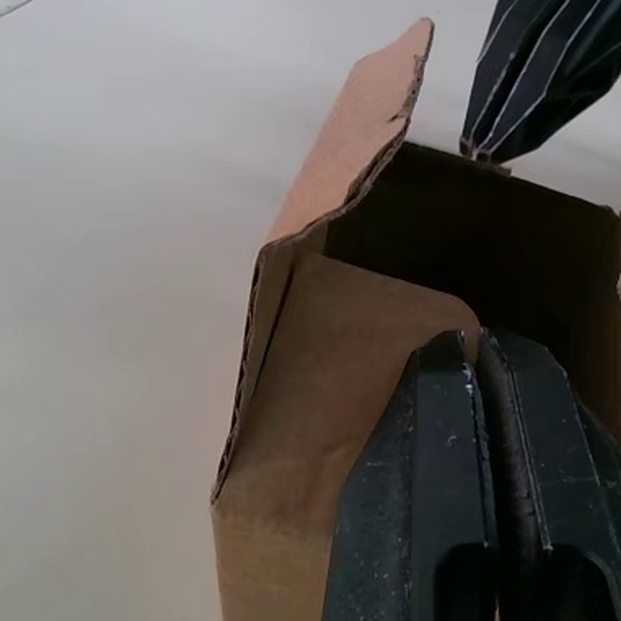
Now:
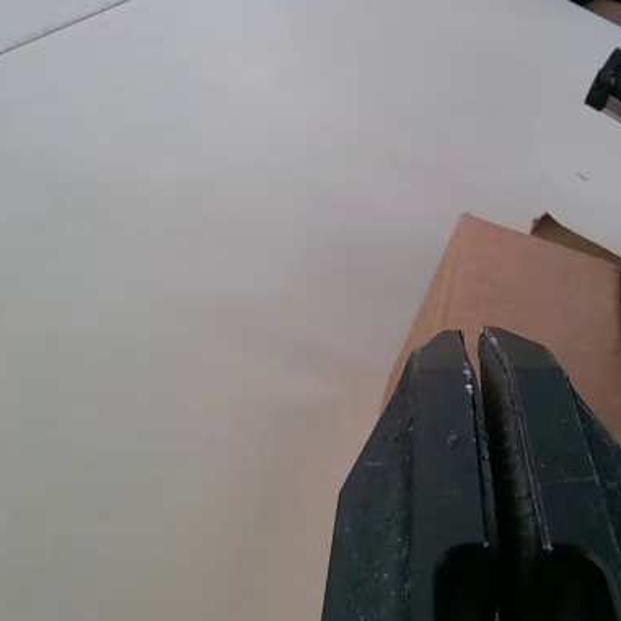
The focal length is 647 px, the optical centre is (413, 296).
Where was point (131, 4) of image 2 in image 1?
out of view
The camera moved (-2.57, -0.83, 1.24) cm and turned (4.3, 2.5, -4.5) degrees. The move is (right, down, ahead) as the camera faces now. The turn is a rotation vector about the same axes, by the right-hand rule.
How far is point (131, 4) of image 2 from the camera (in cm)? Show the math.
In image 1: out of view, so can't triangulate
Depth ~ 32.0 cm
